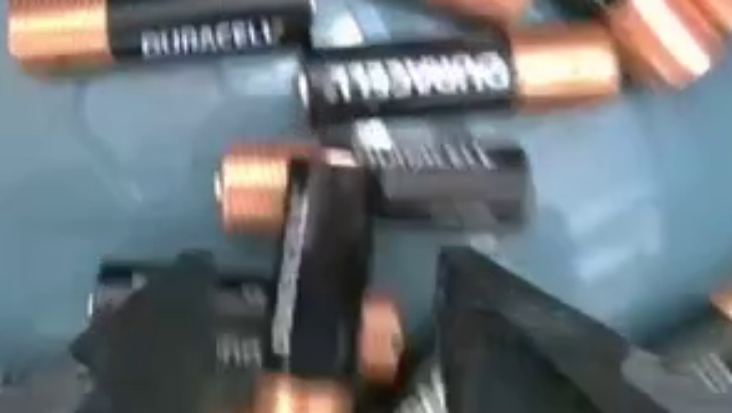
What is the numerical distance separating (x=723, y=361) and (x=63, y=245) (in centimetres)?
10.7

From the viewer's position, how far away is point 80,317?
13.1 cm

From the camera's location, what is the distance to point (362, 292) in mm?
125

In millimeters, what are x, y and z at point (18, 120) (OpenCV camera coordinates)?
(-58, -14, 127)

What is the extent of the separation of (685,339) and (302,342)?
0.202 feet

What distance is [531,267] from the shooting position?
0.457 feet

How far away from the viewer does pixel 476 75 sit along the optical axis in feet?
0.41

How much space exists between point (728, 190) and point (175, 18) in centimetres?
9.5

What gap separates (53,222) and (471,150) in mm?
70

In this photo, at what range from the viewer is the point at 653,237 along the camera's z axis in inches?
5.58

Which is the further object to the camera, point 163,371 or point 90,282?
point 90,282

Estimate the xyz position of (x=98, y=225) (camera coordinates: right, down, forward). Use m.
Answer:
(-0.045, 0.003, 0.131)

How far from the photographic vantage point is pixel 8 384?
128mm

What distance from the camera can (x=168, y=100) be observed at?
13.1 cm

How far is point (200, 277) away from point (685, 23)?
84 millimetres

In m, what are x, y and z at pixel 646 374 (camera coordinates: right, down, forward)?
(0.024, 0.015, 0.076)

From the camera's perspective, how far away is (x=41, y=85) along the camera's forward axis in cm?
12.7

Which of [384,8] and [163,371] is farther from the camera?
[384,8]

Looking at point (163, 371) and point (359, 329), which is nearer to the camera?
point (163, 371)

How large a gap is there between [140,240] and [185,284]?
45 millimetres

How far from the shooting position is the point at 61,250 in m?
0.13
